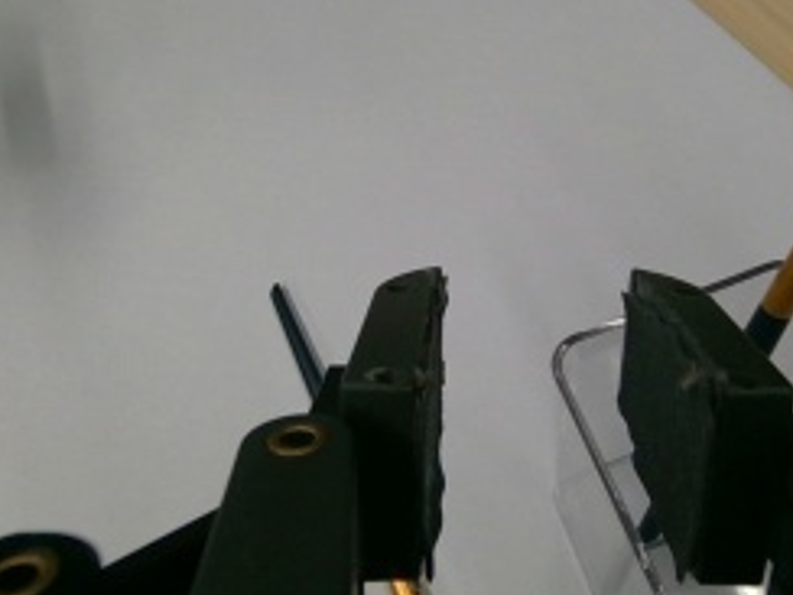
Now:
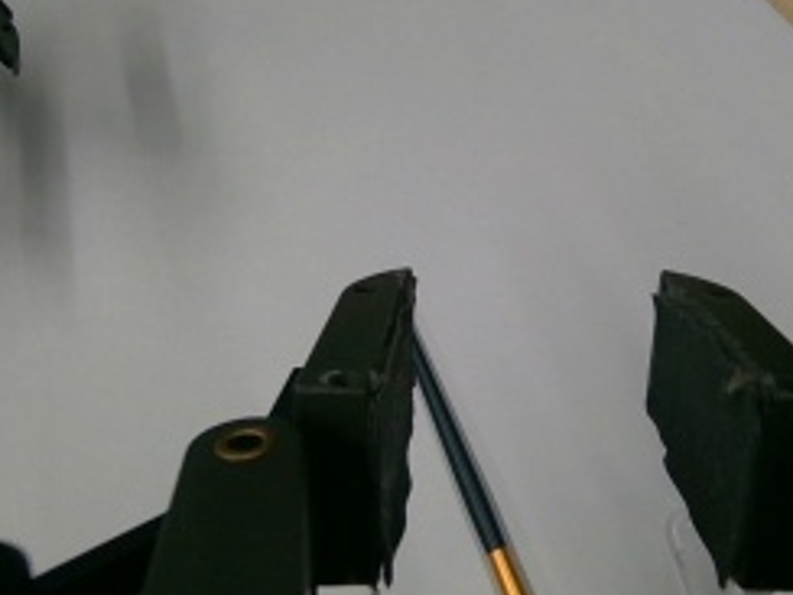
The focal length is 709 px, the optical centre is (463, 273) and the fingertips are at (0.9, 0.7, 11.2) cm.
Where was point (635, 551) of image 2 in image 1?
[525, 519]
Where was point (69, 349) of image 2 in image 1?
out of view
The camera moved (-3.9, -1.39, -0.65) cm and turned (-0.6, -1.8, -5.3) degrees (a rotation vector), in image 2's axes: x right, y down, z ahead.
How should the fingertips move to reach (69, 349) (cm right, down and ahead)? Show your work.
Same point in image 1: out of view, so can't triangulate
Depth: about 29.7 cm
Right of the camera = (x - centre x) * depth / focal length = (69 - 463) * 29.7 / 709 = -16.5 cm
Down from the camera = (y - centre y) * depth / focal length = (349 - 273) * 29.7 / 709 = 3.2 cm
Offset = (right, down, depth) - fingertips = (-16.5, 3.2, 29.7) - (0.9, 0.7, 11.2) = (-17.4, 2.5, 18.5) cm
Between the fingers? no
